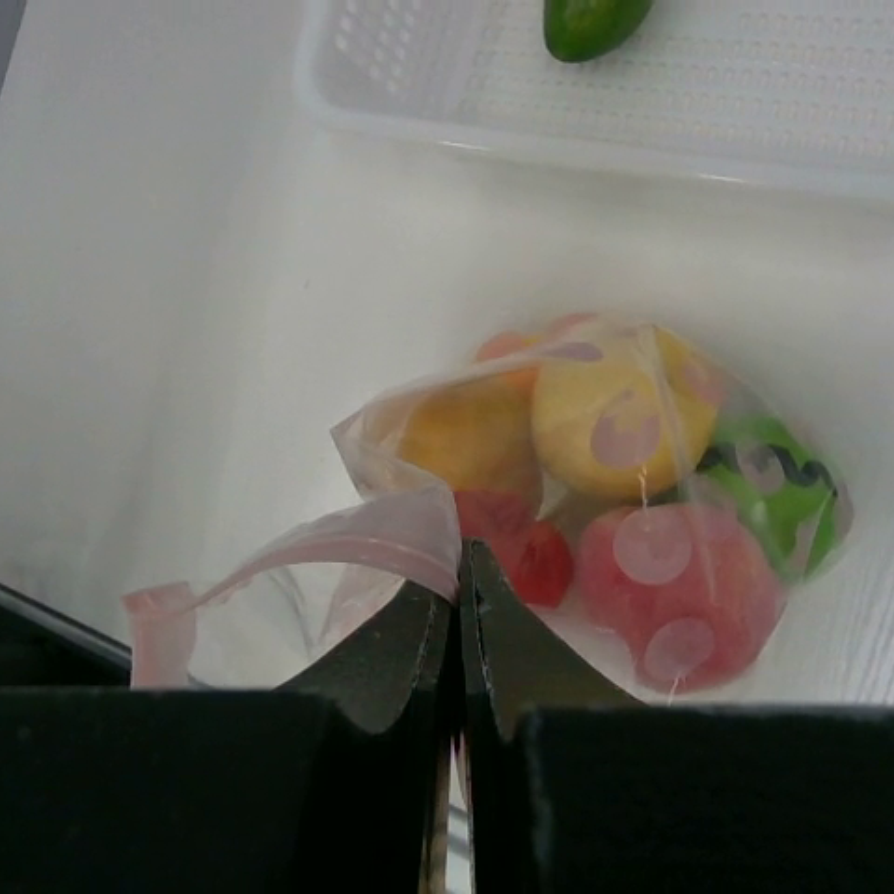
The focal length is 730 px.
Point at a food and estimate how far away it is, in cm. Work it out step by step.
Position in the image: (582, 28)
Edge pixels: (544, 31), (636, 31)
Apparent size = 636 - 544 = 92 px
Actual size: about 5.0 cm
Distance from the camera = focal length * actual size / apparent size = 730 * 5.0 / 92 = 39.7 cm
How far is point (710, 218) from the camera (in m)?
0.397
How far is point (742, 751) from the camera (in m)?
0.033
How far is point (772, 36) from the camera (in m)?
0.393
